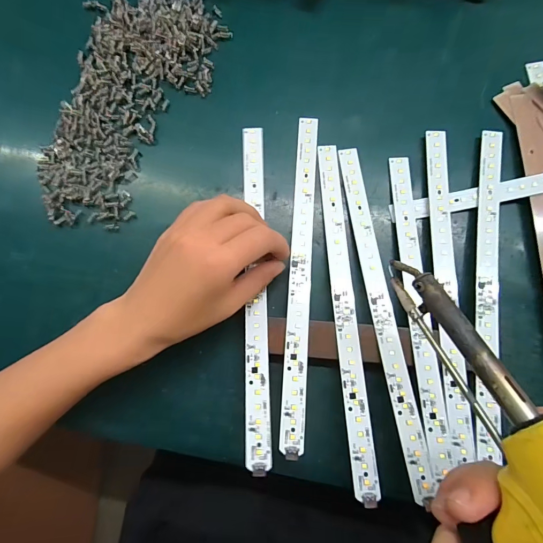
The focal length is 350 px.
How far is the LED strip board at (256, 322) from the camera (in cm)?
28.7
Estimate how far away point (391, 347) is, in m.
0.279
